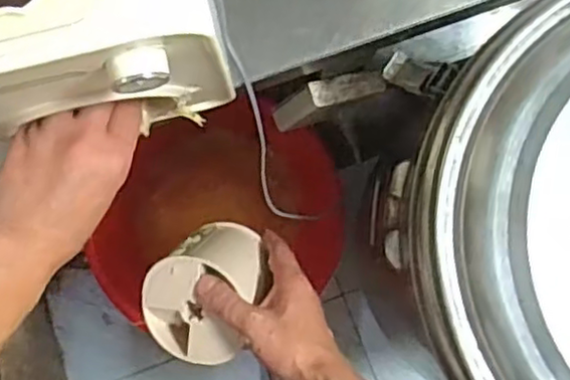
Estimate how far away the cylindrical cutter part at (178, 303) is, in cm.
62.0
